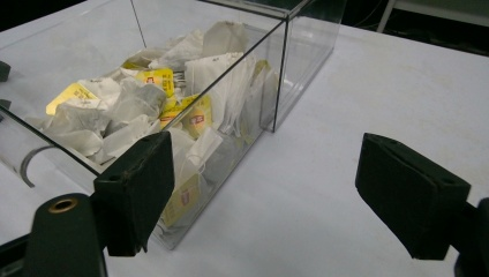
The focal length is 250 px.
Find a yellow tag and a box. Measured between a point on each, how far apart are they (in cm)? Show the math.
Yellow tag: pixel (183, 199), depth ~ 15.5 cm
Box: pixel (266, 39), depth ~ 16.0 cm
Gap in the image plane ~ 11.3 cm
Depth gap = 16.0 - 15.5 = 0.5 cm
Distance = sqrt(gap in the image plane**2 + depth gap**2) = sqrt(11.3**2 + 0.5**2) = 11.3 cm
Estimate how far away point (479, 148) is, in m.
0.230
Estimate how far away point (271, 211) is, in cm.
19.0
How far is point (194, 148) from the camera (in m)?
0.172
